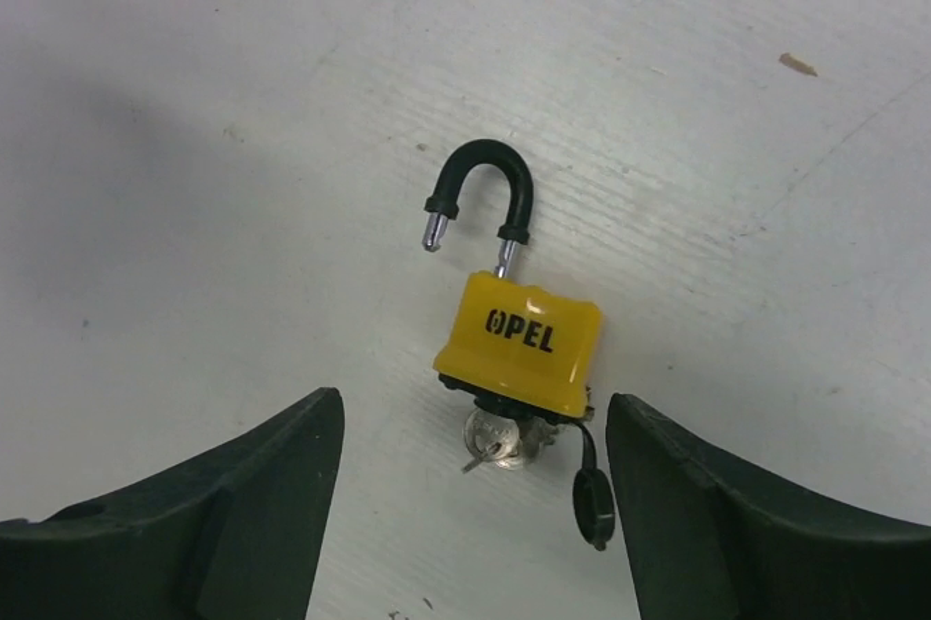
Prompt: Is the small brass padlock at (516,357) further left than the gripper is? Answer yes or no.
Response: No.

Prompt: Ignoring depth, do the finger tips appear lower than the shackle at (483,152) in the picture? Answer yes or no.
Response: Yes.

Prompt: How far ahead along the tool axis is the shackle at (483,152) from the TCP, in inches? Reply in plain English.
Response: Measured along the approach axis, the fingertips are short of the shackle at (483,152) by 3.6 in.

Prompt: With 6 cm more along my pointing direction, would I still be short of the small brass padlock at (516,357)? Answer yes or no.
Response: No.

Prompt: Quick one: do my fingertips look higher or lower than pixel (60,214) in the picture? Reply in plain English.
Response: The fingertips are lower in the picture.

